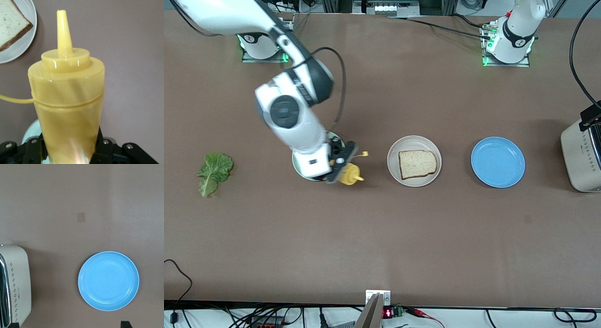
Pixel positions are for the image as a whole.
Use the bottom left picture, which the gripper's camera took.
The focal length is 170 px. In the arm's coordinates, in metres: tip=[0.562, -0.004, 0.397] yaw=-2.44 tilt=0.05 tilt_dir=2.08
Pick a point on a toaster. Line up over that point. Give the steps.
Toaster: pixel (6, 286)
Spot straight below the gripper: (80, 263)
Offset right in the image ≈ -0.166 m
Offset up in the image ≈ -0.023 m
Image right, in the arm's axes = (cos(yaw), sin(yaw)) = (cos(-2.44), sin(-2.44)) = (-0.764, -0.645)
Image up, in the arm's axes = (-sin(yaw), cos(yaw)) = (0.645, -0.764)
Move = offset right × image right + offset up × image up = -0.166 × (-0.764, -0.645) + (-0.023) × (0.645, -0.764) = (0.112, 0.125) m
New position = tip + move = (0.562, -0.004) + (0.112, 0.125) = (0.674, 0.121) m
Length of the move = √(0.112² + 0.125²) = 0.168 m
Lined up already (within 0.02 m)? 0.168 ≥ 0.02, so no
